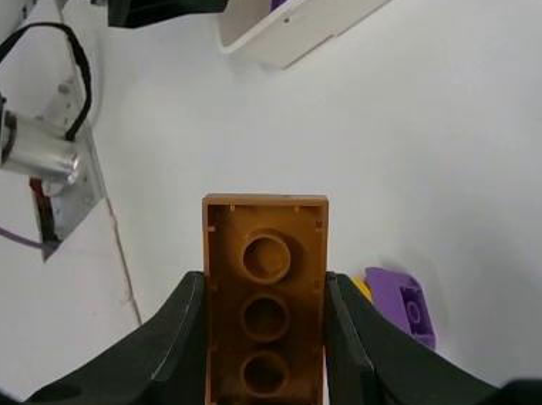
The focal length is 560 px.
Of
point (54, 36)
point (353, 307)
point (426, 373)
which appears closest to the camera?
point (426, 373)

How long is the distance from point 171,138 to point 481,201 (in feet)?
1.045

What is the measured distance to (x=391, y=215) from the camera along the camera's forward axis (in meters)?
0.372

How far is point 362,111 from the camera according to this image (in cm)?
40.5

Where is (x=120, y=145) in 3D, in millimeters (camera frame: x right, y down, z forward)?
(-163, -62, 610)

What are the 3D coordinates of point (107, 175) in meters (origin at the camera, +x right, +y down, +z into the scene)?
(-0.179, -0.030, 0.616)

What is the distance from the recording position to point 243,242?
137mm

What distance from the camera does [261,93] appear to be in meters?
0.479

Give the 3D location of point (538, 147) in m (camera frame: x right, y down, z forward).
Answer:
(0.154, -0.032, 0.318)

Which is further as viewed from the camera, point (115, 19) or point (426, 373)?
point (115, 19)

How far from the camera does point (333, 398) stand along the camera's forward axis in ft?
0.227

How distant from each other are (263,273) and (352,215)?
259mm

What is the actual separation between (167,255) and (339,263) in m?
0.191

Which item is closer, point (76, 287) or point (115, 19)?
point (115, 19)

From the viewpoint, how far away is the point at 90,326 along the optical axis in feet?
1.860

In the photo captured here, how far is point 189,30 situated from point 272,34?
182mm

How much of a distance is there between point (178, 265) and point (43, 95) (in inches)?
14.67

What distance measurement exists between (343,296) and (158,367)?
0.053 meters

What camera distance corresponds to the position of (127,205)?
0.578 meters

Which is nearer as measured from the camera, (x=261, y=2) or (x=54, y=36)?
(x=261, y=2)

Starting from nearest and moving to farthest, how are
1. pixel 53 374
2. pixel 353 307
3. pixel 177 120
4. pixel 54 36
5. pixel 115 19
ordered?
pixel 353 307, pixel 115 19, pixel 177 120, pixel 53 374, pixel 54 36

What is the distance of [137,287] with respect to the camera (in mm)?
538

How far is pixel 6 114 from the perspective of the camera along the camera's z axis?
603 mm
